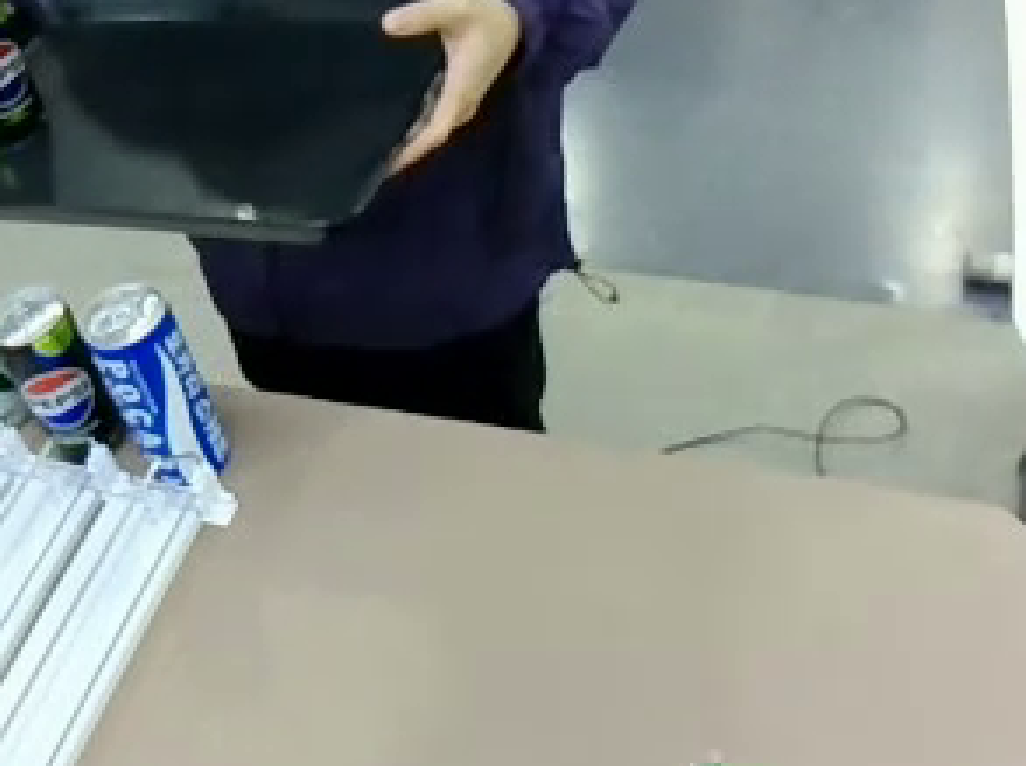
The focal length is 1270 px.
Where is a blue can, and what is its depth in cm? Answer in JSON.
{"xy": [134, 337], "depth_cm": 69.4}
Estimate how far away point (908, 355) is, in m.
1.90
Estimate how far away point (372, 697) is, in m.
0.66
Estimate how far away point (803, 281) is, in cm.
205.4
